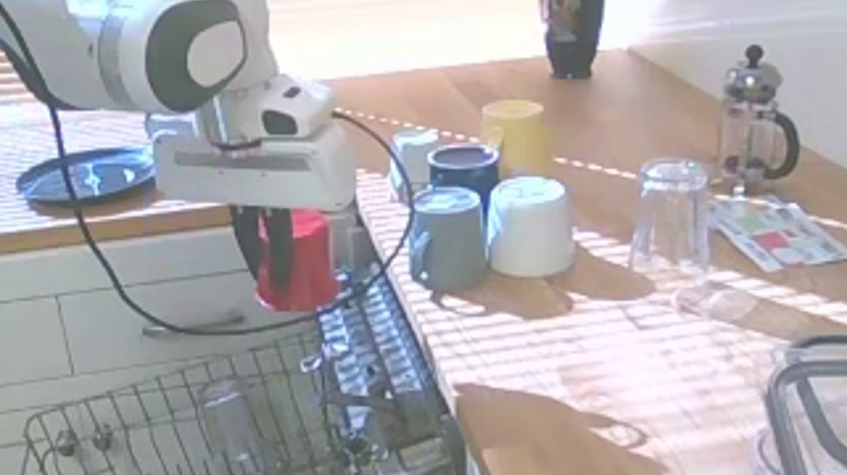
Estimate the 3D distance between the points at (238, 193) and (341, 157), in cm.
10.9
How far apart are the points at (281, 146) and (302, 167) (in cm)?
3.0
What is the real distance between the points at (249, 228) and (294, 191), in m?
0.078
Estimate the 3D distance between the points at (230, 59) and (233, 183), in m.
0.159
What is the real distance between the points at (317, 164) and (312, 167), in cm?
1.1
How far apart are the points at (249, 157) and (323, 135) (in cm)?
7.7
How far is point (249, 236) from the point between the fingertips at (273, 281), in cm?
5.9
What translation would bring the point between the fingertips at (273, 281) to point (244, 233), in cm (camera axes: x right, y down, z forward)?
-2.4, -4.7, -3.3
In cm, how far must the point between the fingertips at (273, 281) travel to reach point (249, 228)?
6.8
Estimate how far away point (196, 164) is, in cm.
96.7
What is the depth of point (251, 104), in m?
0.891
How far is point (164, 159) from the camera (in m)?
0.978
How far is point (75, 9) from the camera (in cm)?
82.2
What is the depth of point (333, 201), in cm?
92.8
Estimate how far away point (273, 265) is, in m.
1.002
